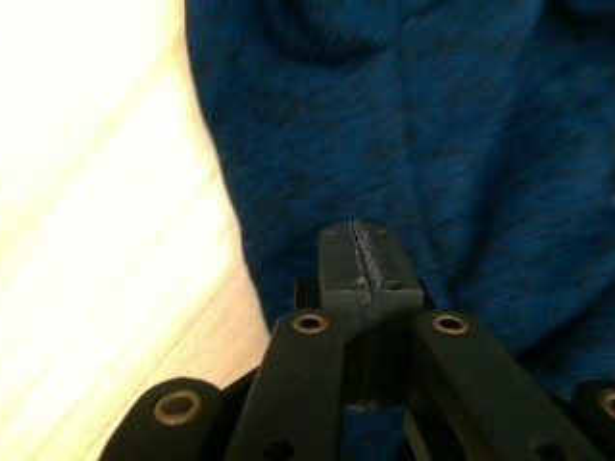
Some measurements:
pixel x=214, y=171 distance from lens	13.2 centimeters
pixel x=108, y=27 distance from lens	14.1 centimeters
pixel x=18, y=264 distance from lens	12.8 centimeters
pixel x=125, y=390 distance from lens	12.2 centimeters
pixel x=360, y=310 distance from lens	7.8 centimeters
